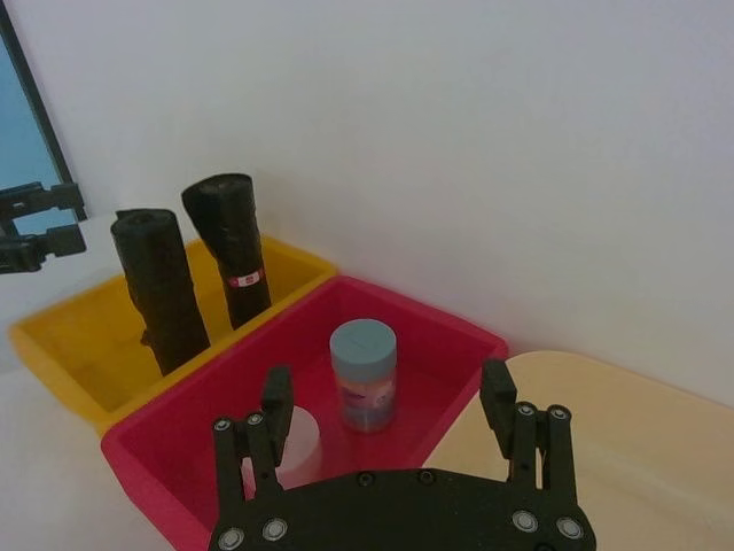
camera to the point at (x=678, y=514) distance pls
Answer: 29.6 cm.
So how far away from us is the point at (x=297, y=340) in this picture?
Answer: 39.8 cm.
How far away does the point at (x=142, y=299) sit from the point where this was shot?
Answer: 34.5 cm.
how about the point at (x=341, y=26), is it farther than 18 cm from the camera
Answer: Yes.
